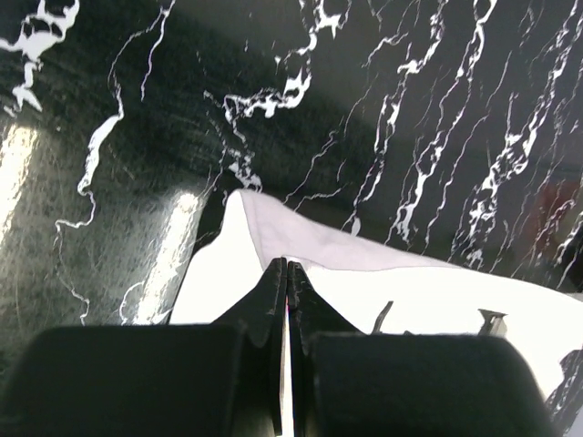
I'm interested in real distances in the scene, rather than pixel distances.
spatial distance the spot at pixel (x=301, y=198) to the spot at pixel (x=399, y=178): 0.10 m.
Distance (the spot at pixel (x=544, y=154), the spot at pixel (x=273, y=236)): 0.34 m.
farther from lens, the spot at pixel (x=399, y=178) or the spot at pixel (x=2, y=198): The spot at pixel (x=399, y=178).
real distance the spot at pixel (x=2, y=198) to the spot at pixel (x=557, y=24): 0.48 m.
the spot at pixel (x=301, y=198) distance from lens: 0.27 m.
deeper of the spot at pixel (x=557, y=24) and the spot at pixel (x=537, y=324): The spot at pixel (x=537, y=324).
